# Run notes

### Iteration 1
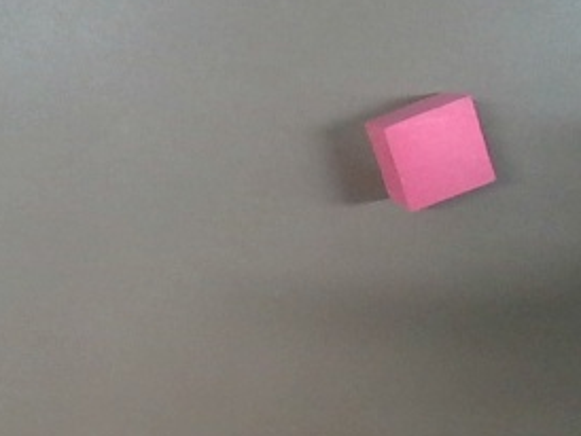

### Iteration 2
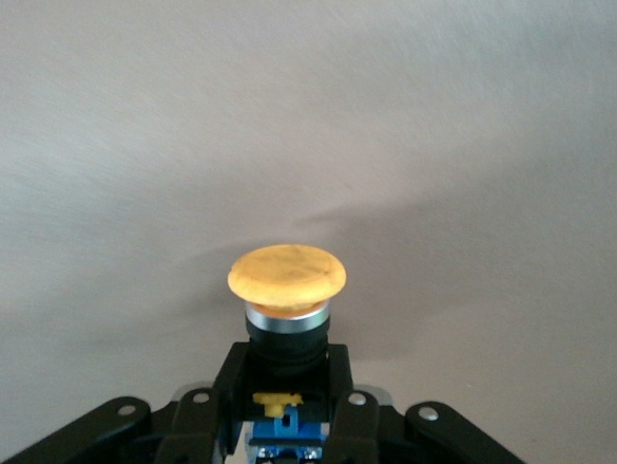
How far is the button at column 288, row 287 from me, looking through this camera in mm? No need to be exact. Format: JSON {"answer_mm": 127}
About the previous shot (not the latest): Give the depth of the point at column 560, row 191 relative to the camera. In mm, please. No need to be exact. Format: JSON {"answer_mm": 625}
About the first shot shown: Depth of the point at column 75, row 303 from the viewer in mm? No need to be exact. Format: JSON {"answer_mm": 601}
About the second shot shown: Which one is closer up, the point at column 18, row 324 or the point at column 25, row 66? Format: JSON {"answer": "point at column 25, row 66"}
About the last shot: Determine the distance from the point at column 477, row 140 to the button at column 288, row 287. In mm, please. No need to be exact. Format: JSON {"answer_mm": 108}
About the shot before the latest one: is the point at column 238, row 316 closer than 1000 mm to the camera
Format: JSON {"answer": true}
